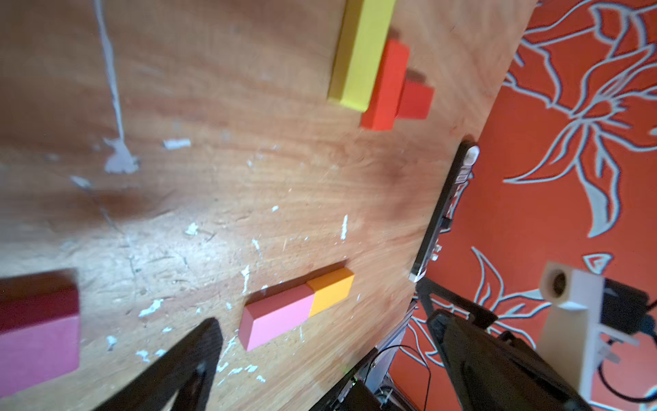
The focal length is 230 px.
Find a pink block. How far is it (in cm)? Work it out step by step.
Position in the image: (279, 313)
Edges: (239, 332), (313, 295)
Size in the image = sqrt((313 - 239)^2 + (332 - 295)^2) = 83 px
Actual size: about 6.3 cm
Depth = focal length * actual size / size in the image = 230 * 6.3 / 83 = 17.5 cm
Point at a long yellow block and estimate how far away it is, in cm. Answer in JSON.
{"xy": [368, 14], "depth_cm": 13.6}
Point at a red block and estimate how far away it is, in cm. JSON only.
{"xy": [377, 119], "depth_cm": 17.7}
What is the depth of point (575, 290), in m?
0.169
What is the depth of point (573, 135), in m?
0.439
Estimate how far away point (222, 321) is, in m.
0.160
